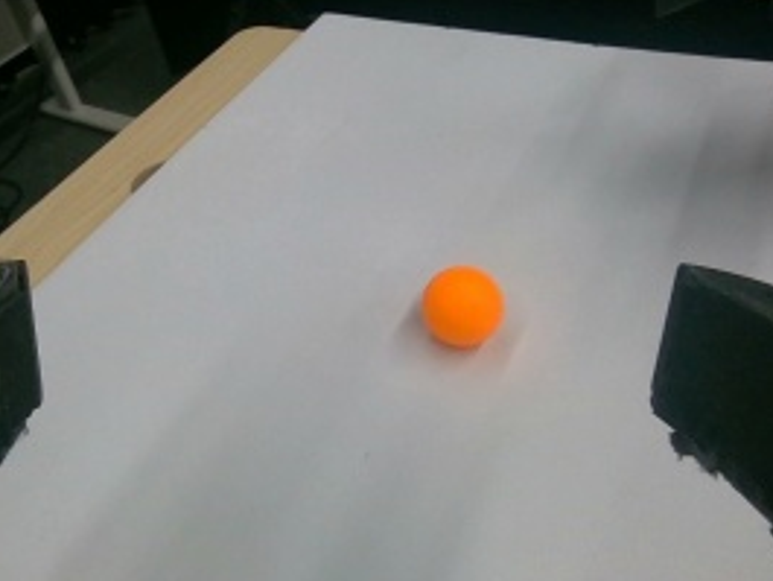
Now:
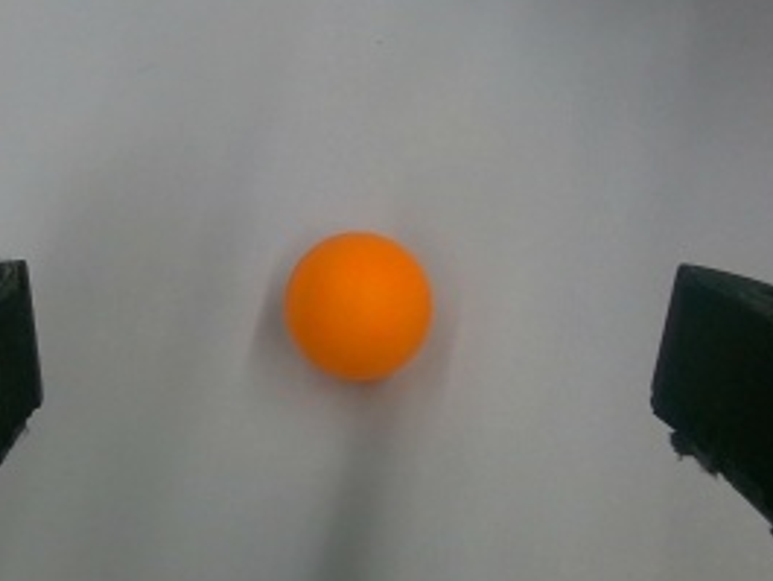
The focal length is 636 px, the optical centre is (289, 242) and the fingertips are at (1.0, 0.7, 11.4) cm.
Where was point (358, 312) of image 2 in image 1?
[456, 303]
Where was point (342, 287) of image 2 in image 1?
[450, 289]
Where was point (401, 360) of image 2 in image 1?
[478, 341]
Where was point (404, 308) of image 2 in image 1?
[483, 309]
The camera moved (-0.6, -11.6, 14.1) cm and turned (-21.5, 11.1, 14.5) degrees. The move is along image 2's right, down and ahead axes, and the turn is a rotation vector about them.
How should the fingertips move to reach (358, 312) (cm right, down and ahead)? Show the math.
Match in image 1: (456, 303)
Lens distortion: small
With the camera's turn undone = (456, 303) rotated by (21.5, -11.1, -14.5) degrees = (313, 34)
Parallax in y = 34 - 312 = -278 px
Pixels from centre = 34 - 242 = -208 px
Depth = (focal length · move down - pixels from centre · move ahead) / parallax = (636 · (-11.6) - (-208) · 14.1) / (-278) = (-7377.6 - (-2932.8)) / (-278) = -4444.8 / (-278) = 16.0 cm
Right of the camera = (x - centre x) · depth / focal length = (358 - 289) · 16.0 / 636 = 1.7 cm
Down from the camera = (y - centre y) · depth / focal length = (312 - 242) · 16.0 / 636 = 1.8 cm
From the fingertips = (right, down, depth) - fingertips = (1.7, 1.8, 16.0) - (1.0, 0.7, 11.4) = (0.7, 1.1, 4.6) cm
Between the fingers? no
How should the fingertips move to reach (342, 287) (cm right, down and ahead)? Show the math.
Match in image 1: (450, 289)
Lens distortion: small
With the camera's turn undone = (450, 289) rotated by (21.5, -11.1, -14.5) degrees = (304, 20)
Parallax in y = 20 - 287 = -267 px
Pixels from centre = 20 - 242 = -222 px
Depth = (focal length · move down - pixels from centre · move ahead) / parallax = (636 · (-11.6) - (-222) · 14.1) / (-267) = (-7377.6 - (-3130.2)) / (-267) = -4247.4 / (-267) = 15.9 cm
Right of the camera = (x - centre x) · depth / focal length = (342 - 289) · 15.9 / 636 = 1.3 cm
Down from the camera = (y - centre y) · depth / focal length = (287 - 242) · 15.9 / 636 = 1.1 cm
From the fingertips = (right, down, depth) - fingertips = (1.3, 1.1, 15.9) - (1.0, 0.7, 11.4) = (0.3, 0.4, 4.5) cm
Between the fingers? no
